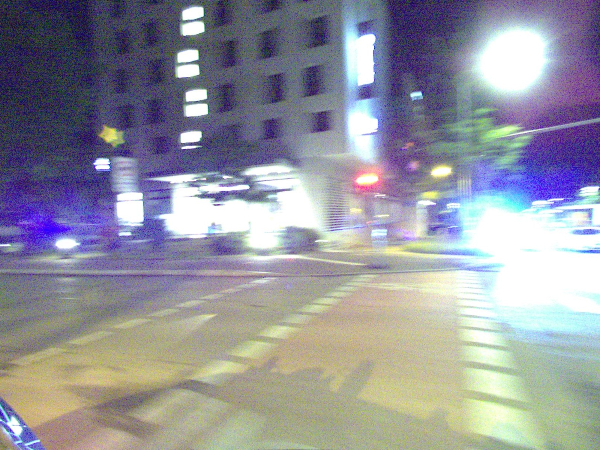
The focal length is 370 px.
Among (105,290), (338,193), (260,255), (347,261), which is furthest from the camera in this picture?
(338,193)

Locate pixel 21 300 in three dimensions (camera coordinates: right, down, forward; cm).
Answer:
(-571, 150, 768)

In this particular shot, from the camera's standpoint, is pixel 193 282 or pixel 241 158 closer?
pixel 193 282

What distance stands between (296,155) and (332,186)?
399cm

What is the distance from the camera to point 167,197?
2822cm

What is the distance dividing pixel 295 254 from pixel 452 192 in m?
16.3

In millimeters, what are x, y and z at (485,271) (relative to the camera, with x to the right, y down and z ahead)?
(5431, 1321, 10991)

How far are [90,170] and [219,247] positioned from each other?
6.83 m

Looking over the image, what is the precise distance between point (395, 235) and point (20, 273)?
43.8 m

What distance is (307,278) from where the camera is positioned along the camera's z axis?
1017 centimetres

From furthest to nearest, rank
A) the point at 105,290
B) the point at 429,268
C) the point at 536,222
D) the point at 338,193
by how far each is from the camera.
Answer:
the point at 536,222 > the point at 338,193 > the point at 429,268 > the point at 105,290

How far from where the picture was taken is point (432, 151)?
85.6 ft

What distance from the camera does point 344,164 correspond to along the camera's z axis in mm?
26349

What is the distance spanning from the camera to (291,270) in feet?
37.1

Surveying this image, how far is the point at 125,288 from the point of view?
9.07m

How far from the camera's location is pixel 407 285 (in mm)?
8389

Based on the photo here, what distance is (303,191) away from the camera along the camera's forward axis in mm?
23533

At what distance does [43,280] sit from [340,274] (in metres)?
8.61

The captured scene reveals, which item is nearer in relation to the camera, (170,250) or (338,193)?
(170,250)

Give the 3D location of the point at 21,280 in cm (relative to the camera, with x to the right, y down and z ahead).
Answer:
(-808, 157, 1085)

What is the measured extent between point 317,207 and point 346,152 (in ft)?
12.1

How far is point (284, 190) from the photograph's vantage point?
96.4 ft

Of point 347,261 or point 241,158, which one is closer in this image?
point 347,261
